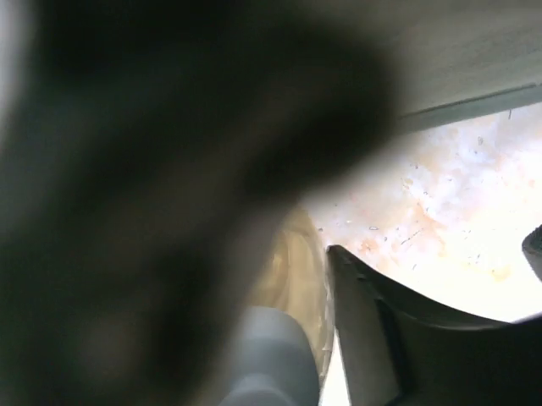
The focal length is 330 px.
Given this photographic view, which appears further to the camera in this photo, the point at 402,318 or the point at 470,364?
the point at 402,318

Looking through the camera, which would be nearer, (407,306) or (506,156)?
(407,306)

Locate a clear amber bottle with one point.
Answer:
(301, 254)

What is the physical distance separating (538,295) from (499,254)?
0.160 feet

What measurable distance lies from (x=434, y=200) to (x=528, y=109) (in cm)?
10.2

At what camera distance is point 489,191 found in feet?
0.851

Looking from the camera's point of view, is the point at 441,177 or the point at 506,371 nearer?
the point at 506,371

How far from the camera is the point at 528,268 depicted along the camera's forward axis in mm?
265

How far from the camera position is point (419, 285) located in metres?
0.262

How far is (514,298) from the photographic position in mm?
267

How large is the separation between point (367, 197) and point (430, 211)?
52 millimetres

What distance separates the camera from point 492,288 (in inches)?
10.44

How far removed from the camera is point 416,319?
0.073 m

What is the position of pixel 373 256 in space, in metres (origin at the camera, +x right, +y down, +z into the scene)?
(0.081, 0.040, 0.259)

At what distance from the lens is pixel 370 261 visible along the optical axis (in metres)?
0.259

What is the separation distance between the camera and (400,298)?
88 mm

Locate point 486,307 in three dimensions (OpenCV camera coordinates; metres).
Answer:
(0.175, 0.082, 0.266)

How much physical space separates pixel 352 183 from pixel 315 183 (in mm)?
29
